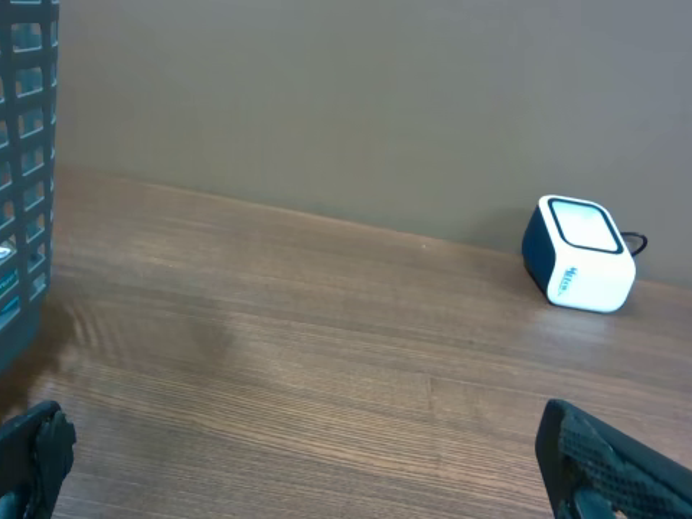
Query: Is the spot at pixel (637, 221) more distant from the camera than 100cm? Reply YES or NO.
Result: NO.
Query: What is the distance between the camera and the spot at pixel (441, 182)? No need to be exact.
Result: It's about 62cm away.
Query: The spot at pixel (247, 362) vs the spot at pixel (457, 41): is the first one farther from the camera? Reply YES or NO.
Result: NO.
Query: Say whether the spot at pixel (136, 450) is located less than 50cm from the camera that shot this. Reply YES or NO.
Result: YES.
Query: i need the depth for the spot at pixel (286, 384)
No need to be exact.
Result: I'd estimate 35cm.
